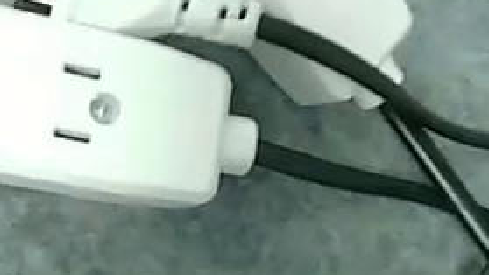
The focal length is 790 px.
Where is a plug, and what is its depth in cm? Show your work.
Pixel: (79, 111)
Endpoints: (97, 198), (124, 35)
Apparent size = √((124 − 97)² + (198 − 35)²) = 165 px
Real size ≈ 3.1 cm
Distance = focal length × real size / apparent size = 790 × 3.1 / 165 = 14.8 cm
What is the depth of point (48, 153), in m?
0.14
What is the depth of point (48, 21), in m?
0.14
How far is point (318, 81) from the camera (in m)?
0.17
